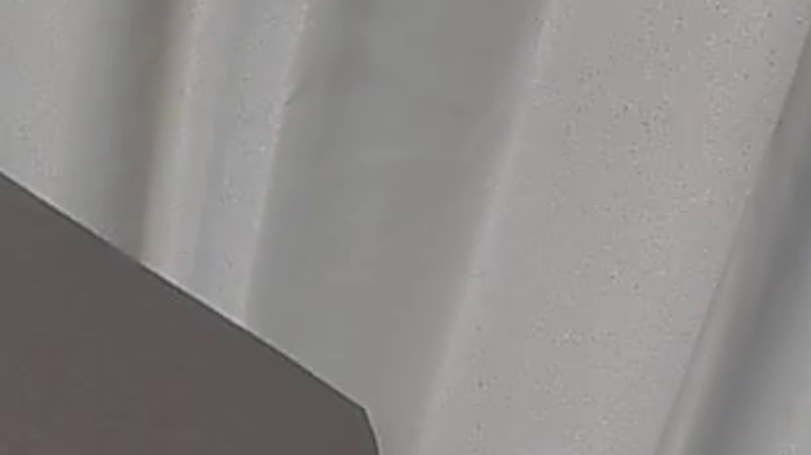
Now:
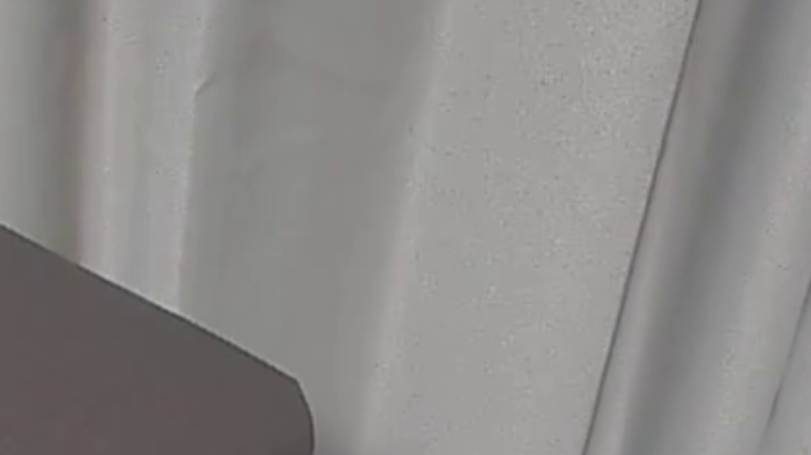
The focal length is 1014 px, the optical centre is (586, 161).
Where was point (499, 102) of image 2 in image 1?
[587, 134]
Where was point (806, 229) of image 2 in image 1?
out of view
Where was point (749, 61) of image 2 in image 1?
out of view
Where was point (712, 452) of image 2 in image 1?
out of view
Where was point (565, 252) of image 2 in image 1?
[642, 294]
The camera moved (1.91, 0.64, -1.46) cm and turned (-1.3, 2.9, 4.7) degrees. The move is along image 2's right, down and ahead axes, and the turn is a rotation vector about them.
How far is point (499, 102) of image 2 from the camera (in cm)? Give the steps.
In image 1: (587, 134)
Lens distortion: small
Without the rotation = (587, 134) rotated by (1.3, -2.9, -4.7) degrees = (533, 113)
Shift in x = 533 - 499 = 34 px
Pixels from centre = 533 - 586 = -53 px
Depth = (focal length * move right - pixels from centre * move ahead) / shift = (1014 * 1.91 - (-53) * (-1.46)) / 34 = (1936.74 - 77.38) / 34 = 1859.36 / 34 = 54.7 cm
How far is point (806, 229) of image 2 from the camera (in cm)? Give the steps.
In image 1: out of view, so can't triangulate
Depth by eye ~ 58.8 cm
